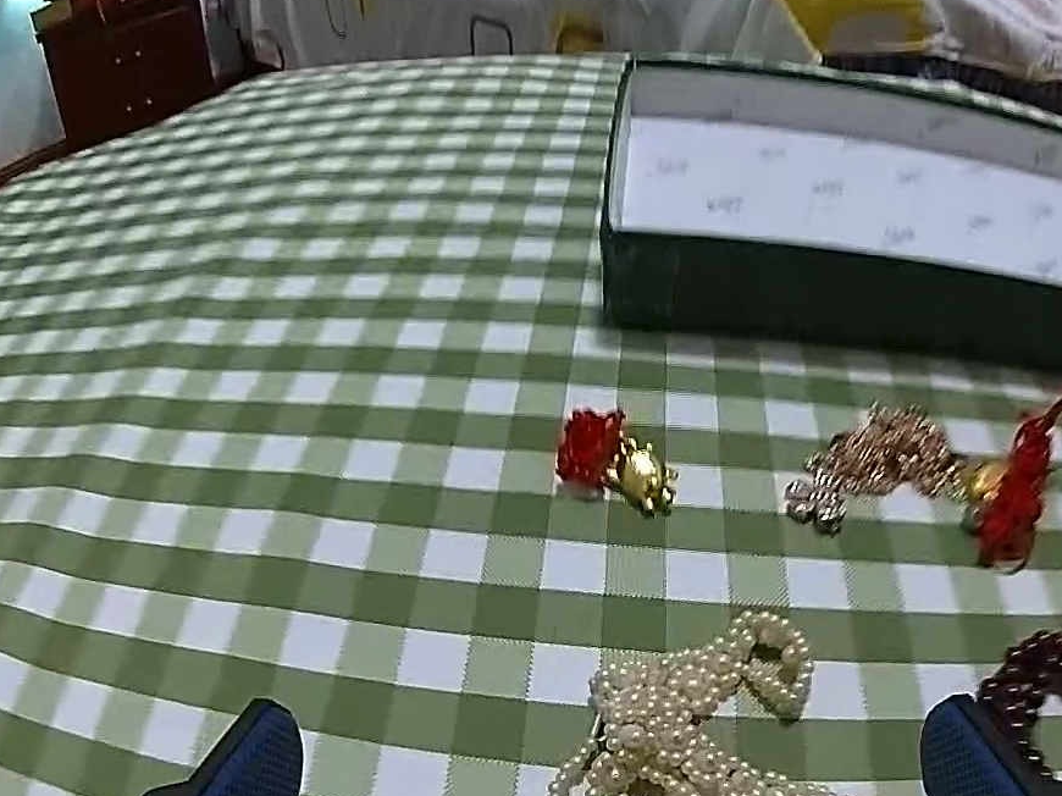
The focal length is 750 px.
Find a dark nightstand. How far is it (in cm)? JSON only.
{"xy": [127, 64], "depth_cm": 142.1}
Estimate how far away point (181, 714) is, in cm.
14.3
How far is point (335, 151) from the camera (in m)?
0.348
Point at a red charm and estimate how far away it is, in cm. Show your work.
Pixel: (588, 443)
Opposite edges: (577, 485), (598, 413)
Span in pixels = √((598 − 577)² + (485 − 413)²) = 75 px
True span ≈ 1.9 cm
Depth = focal length × true span ÷ span in pixels = 750 × 1.9 ÷ 75 = 19.0 cm
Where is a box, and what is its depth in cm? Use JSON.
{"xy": [806, 206], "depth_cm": 30.7}
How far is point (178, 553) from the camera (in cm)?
17.3
